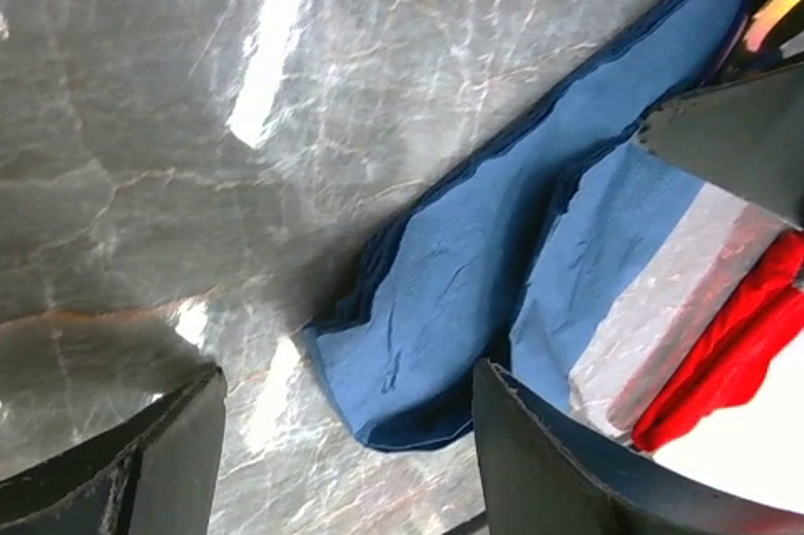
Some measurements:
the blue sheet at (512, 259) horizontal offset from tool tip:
Right 4.9 centimeters.
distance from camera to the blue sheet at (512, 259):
19.5 centimeters.
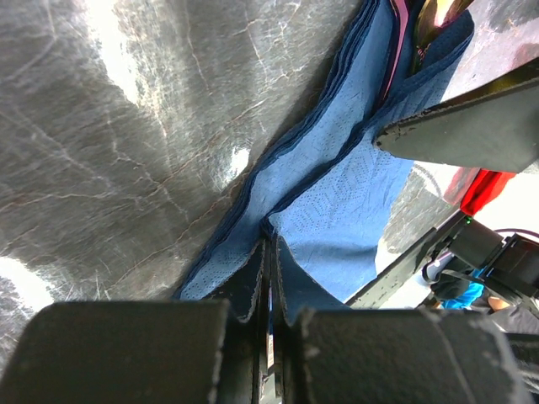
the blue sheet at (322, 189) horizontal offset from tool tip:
Right 2.3 centimeters.
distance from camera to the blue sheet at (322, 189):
14.4 centimeters.
